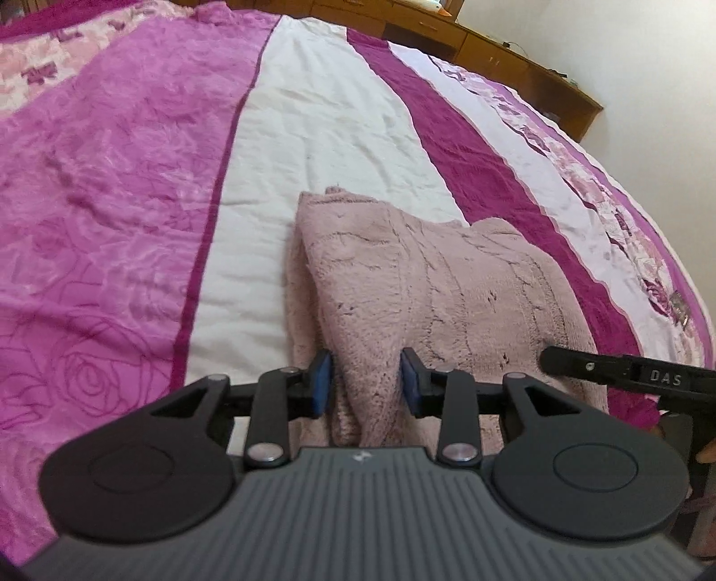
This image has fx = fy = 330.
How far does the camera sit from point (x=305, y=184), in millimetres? 334 mm
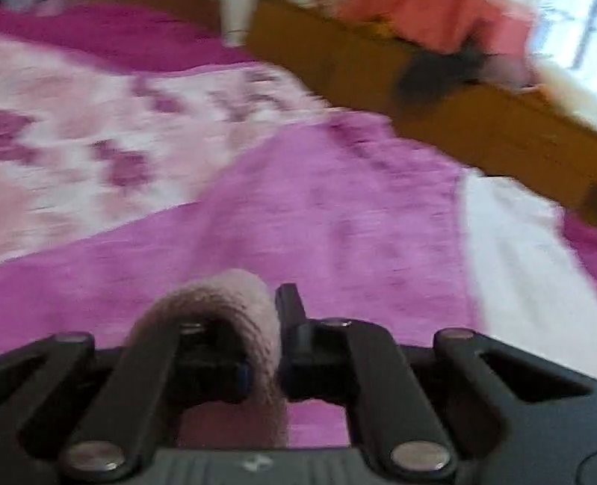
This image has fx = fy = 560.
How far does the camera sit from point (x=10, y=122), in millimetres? 495 mm
